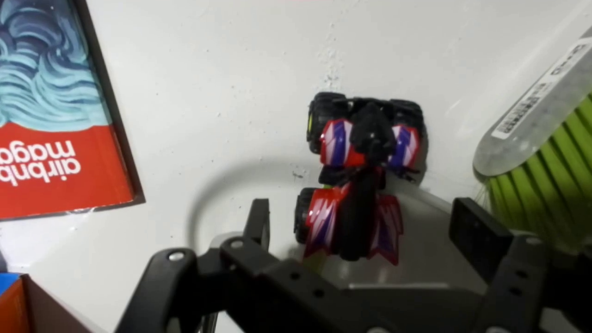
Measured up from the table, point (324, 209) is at 39 millimetres.
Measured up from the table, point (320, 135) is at 33 millimetres.
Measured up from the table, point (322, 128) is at 33 millimetres.
